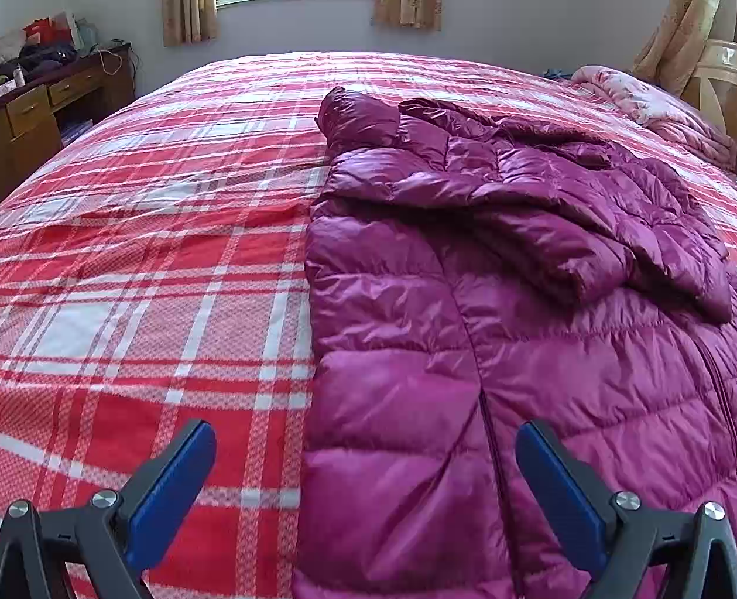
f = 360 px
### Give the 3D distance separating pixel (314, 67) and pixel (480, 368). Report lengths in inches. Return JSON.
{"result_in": 34.9}

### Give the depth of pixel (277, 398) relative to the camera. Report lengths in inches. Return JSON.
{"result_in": 5.5}

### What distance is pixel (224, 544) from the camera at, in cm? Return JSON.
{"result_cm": 9.5}

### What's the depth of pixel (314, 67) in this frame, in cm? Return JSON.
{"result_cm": 75.9}

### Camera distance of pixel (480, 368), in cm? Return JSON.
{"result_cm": 14.3}

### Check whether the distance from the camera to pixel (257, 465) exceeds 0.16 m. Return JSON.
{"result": false}

